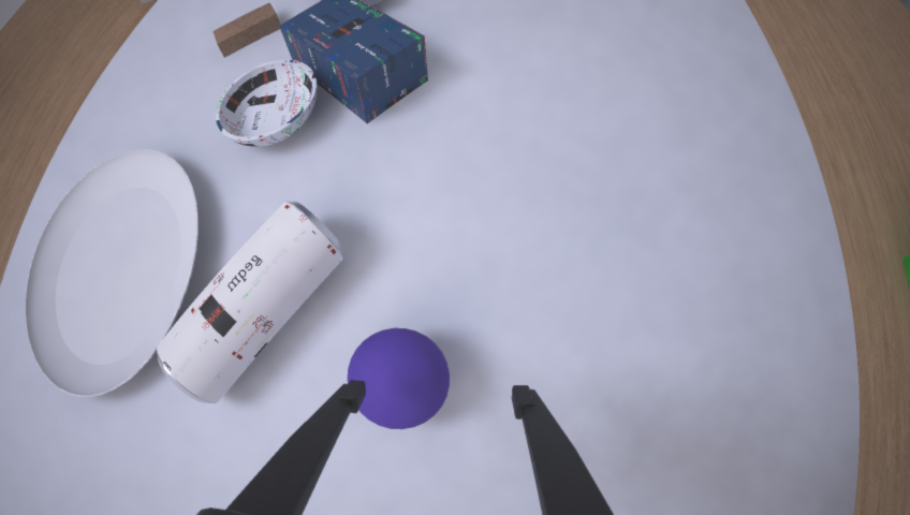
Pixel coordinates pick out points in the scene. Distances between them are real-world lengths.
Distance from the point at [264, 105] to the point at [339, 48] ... 9 cm
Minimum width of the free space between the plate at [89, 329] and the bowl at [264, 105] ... 4 cm
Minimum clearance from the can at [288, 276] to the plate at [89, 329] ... 1 cm
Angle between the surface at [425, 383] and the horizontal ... 38°
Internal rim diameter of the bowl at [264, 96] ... 8 cm
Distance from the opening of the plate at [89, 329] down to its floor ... 2 cm
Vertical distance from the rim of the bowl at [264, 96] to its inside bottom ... 2 cm
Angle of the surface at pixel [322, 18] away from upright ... 90°
